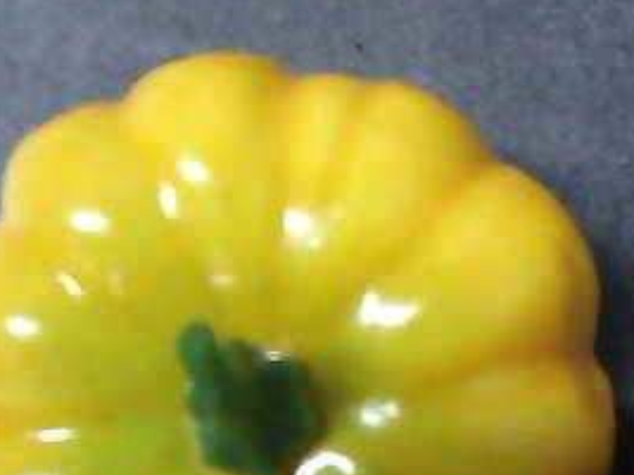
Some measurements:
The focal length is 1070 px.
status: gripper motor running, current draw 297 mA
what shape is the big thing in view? it's rounded with bulging, ribbed lobes.
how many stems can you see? just one
In this photo, does point [288, 442] lie less than 1.8 inches from the point the shot was taken from? nope
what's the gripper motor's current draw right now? 297 mA
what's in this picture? a shiny yellow pumpkin-like object with a green stem, seen close up on a plain grey surface.
